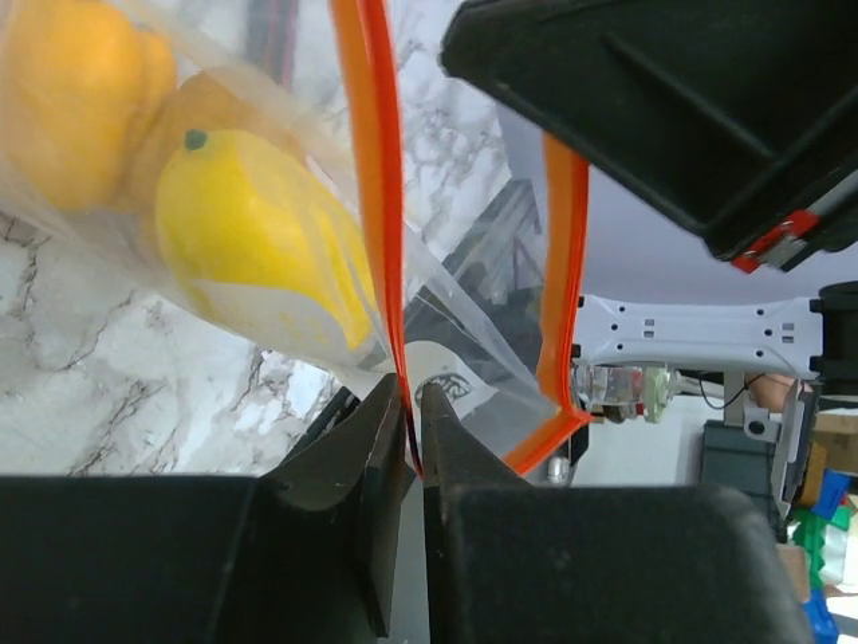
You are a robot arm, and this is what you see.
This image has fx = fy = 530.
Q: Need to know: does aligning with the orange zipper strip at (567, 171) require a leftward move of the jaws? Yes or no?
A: No
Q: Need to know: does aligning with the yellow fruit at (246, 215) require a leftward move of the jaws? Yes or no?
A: Yes
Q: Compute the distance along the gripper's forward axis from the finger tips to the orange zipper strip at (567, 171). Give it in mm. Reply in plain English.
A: The approach-axis offset between the TCP and the orange zipper strip at (567, 171) is 45 mm.
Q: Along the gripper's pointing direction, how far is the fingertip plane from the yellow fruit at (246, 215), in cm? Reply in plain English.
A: Only counting the approach direction, the yellow fruit at (246, 215) is forward of the fingertip plane by 6.8 cm.
